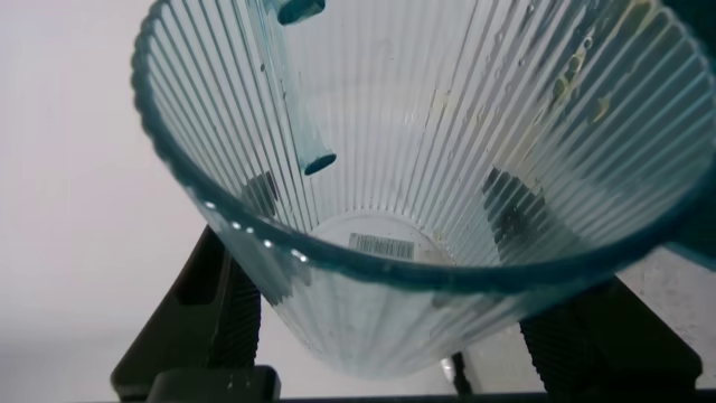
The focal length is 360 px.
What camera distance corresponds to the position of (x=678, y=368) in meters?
0.064

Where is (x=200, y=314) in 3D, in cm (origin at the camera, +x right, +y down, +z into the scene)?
(-3.1, 2.3, 7.3)

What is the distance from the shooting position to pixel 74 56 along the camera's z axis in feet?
1.091

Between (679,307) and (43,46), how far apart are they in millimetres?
556

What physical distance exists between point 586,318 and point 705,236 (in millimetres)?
115

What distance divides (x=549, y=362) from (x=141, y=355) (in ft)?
0.286

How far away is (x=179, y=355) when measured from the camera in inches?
2.63

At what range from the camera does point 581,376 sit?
7.2cm

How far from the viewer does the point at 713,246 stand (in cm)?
13.8

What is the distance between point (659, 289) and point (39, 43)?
55.3 cm

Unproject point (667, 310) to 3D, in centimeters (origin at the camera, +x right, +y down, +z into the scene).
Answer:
(22.5, 7.9, 25.4)

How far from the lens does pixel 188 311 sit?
0.242 ft

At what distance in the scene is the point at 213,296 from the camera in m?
0.079

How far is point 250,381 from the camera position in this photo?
60 millimetres

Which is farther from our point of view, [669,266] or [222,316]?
[669,266]
